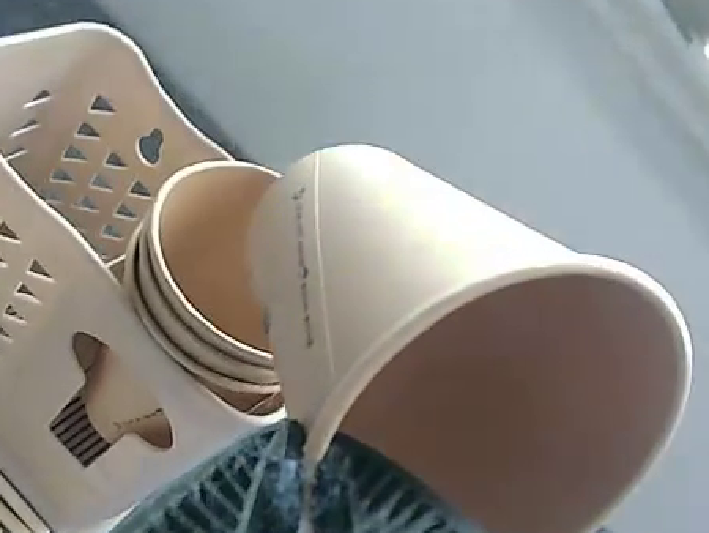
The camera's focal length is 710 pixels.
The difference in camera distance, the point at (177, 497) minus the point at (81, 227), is -21.6 centimetres.
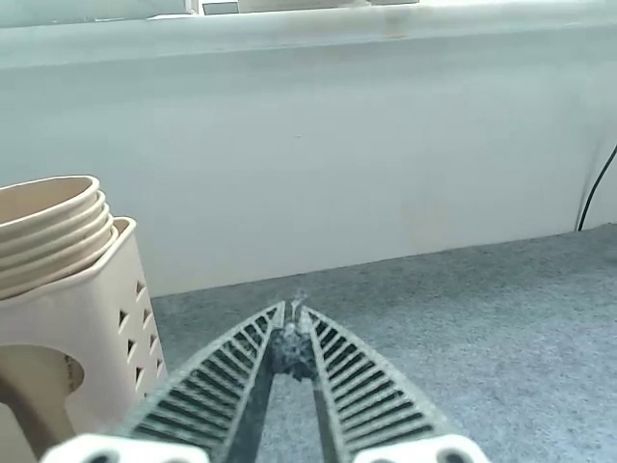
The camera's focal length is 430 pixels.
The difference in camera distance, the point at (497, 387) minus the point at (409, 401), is 22.2 centimetres.
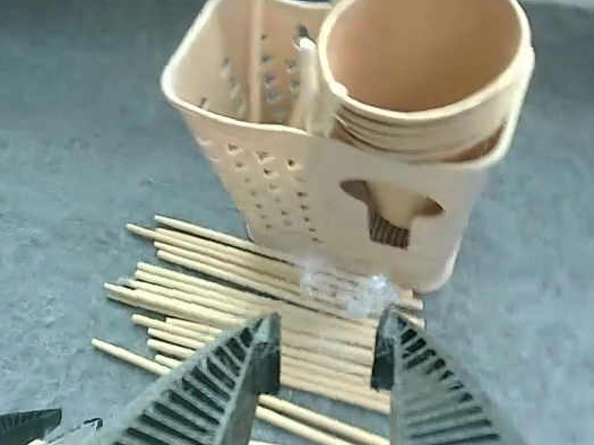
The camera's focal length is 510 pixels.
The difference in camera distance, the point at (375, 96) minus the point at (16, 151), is -17.8 centimetres.
